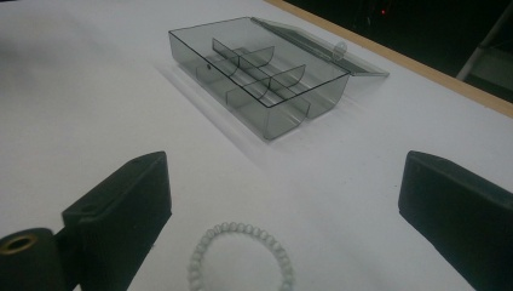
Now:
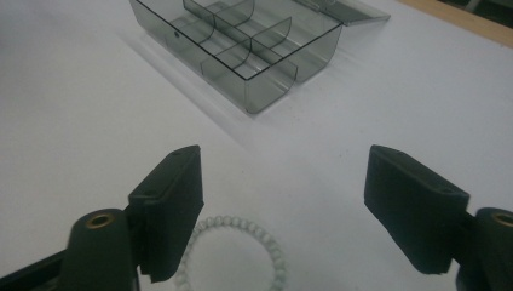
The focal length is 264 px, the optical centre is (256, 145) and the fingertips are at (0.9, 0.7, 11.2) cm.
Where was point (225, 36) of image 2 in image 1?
[246, 75]
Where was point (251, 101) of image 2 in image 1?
[268, 127]
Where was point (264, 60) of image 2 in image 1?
[280, 96]
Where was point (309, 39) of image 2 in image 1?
[320, 83]
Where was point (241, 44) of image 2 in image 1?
[261, 81]
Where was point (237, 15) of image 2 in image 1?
[257, 59]
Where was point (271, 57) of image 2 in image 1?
[286, 94]
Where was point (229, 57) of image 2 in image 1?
[253, 89]
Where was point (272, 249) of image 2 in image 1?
[281, 256]
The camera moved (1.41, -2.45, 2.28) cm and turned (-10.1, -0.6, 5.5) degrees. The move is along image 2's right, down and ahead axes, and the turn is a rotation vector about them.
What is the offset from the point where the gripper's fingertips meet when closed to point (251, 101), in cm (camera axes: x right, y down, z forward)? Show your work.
Match in image 1: (268, 127)
Lens distortion: small
Without the rotation = (268, 127) rotated by (10.1, 0.6, -5.5) degrees = (267, 78)
Shift in y = 78 − 101 = -23 px
Pixels from centre = 78 − 145 = -67 px
Depth = (focal length × move down − pixels from centre × move ahead) / shift = (264 × (-2.45) − (-67) × 2.28) / (-23) = (-646.8 − (-152.76)) / (-23) = -494.04 / (-23) = 21.5 cm
Right of the camera = (x − centre x) × depth / focal length = (251 − 256) × 21.5 / 264 = -0.4 cm
Down from the camera = (y − centre y) × depth / focal length = (101 − 145) × 21.5 / 264 = -3.6 cm
From the fingertips = (right, down, depth) − fingertips = (-0.4, -3.6, 21.5) − (0.9, 0.7, 11.2) = (-1.3, -4.3, 10.3) cm
Would closing now pinch that exact spot? no
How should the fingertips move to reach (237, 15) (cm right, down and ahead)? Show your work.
Match in image 1: (257, 59)
Lens distortion: small
Without the rotation = (257, 59) rotated by (10.1, 0.6, -5.5) degrees = (249, 4)
Shift in x = 249 − 237 = 12 px
Pixels from centre = 249 − 256 = -7 px
Depth = (focal length × move right − pixels from centre × move ahead) / shift = (264 × 1.41 − (-7) × 2.28) / 12 = (372.24 − (-15.96)) / 12 = 388.2 / 12 = 32.4 cm
Right of the camera = (x − centre x) × depth / focal length = (237 − 256) × 32.4 / 264 = -2.3 cm
Down from the camera = (y − centre y) × depth / focal length = (15 − 145) × 32.4 / 264 = -16.0 cm
From the fingertips = (right, down, depth) − fingertips = (-2.3, -16.0, 32.4) − (0.9, 0.7, 11.2) = (-3.2, -16.7, 21.2) cm
Would closing now pinch that exact spot? no
